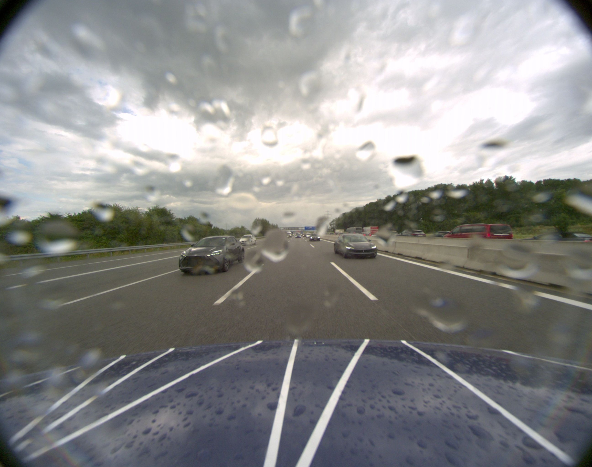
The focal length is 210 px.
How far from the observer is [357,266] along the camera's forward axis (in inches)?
388

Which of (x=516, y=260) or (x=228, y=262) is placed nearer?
(x=516, y=260)

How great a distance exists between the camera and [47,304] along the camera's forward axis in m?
5.53

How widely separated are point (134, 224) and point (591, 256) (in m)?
44.6

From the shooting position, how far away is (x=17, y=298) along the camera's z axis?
20.0ft

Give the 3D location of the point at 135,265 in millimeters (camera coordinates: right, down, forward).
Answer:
(-9715, 1774, 12452)

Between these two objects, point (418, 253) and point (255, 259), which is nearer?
point (418, 253)

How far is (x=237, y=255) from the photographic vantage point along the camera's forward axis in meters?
10.5

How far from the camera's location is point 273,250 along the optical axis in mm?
20707

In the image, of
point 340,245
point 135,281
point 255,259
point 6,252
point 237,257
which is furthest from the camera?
point 6,252

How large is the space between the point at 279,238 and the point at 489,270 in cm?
3553

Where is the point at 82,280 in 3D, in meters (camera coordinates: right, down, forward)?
(-8.78, 1.82, 8.50)

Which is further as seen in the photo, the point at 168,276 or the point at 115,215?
the point at 115,215

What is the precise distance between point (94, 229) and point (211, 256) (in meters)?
33.5

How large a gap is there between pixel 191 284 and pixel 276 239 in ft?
112

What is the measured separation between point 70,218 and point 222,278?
37099 millimetres

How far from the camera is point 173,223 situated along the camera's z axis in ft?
158

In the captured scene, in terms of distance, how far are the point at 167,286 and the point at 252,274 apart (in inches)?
115

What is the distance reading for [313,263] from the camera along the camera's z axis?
11084 millimetres

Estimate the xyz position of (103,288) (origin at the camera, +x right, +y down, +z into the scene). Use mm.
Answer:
(-6522, 1773, 6996)

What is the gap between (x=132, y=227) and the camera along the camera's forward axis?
3227 cm

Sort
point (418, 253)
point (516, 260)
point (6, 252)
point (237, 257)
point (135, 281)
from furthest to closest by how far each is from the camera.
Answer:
point (6, 252) → point (418, 253) → point (237, 257) → point (135, 281) → point (516, 260)

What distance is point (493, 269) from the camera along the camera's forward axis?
6.93 metres
